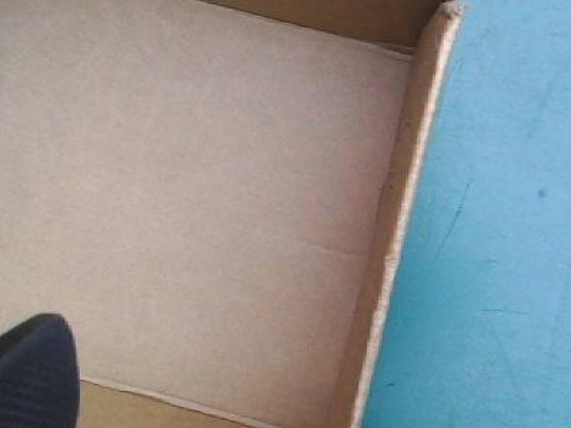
<question>What depth would a depth sensor at the camera report for the surface at (163, 57)?</question>
<answer>322 mm</answer>
<question>How far away from the viewer does the surface at (293, 139) sit?</question>
<answer>316 mm</answer>
<question>Tell me the distance from the camera to the surface at (553, 6).</question>
<answer>304 mm</answer>
<question>Estimate the camera's range to the surface at (458, 256).</question>
<answer>310 mm</answer>
<question>Need depth of the surface at (89, 365) from the camera.</question>
<answer>324 mm</answer>
<question>Checking: how far is the surface at (163, 57) from the surface at (293, 139)?</question>
<answer>70 mm</answer>
<question>How distant is the surface at (486, 395) from the surface at (89, 365)?</question>
<answer>175 mm</answer>
<question>What's the depth of the surface at (508, 321) in this frame?</question>
<answer>307 mm</answer>
